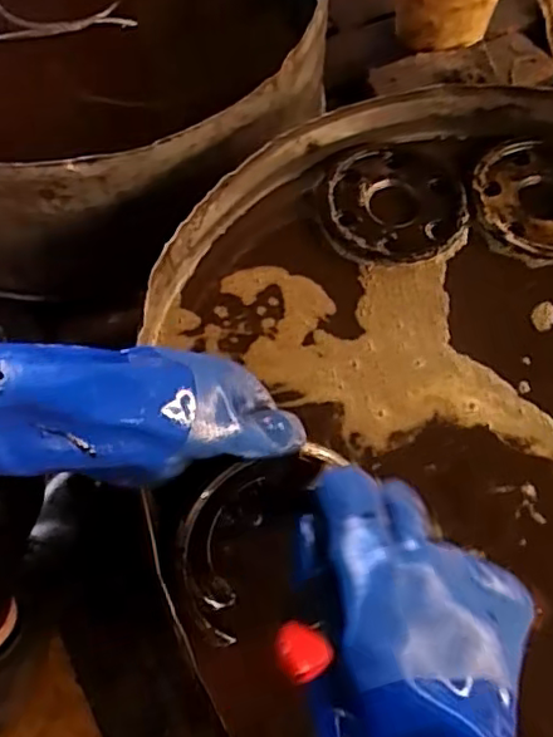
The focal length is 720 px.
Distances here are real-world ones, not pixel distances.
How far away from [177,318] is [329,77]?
0.618 metres

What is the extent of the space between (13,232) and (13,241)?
1.4cm

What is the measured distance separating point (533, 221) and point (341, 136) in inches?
6.69

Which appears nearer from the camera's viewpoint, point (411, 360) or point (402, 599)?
point (402, 599)

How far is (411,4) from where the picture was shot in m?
0.903

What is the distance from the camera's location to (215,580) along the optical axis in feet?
1.498

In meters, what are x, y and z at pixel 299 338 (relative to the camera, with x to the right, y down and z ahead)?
(0.017, -0.023, 0.540)

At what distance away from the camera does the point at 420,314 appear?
547 mm

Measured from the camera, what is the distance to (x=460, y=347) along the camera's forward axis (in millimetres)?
536

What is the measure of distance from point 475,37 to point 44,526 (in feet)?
2.638

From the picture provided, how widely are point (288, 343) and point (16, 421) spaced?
0.800ft

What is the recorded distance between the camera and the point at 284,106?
615mm

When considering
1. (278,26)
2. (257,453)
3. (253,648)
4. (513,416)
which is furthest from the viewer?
(278,26)

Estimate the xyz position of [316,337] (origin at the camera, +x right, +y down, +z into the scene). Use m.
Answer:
(0.030, -0.024, 0.541)

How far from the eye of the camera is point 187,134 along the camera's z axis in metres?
0.545

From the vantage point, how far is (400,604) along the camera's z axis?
0.326 m

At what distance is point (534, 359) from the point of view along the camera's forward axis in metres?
0.536

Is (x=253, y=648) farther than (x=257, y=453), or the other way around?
(x=253, y=648)

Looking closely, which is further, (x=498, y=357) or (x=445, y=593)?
(x=498, y=357)

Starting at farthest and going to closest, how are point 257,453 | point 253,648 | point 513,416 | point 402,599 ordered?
1. point 513,416
2. point 253,648
3. point 257,453
4. point 402,599

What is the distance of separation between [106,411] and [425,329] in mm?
279

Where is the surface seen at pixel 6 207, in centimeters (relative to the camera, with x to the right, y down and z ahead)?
(-22.3, -13.3, 58.0)

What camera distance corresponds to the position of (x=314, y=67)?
644 mm
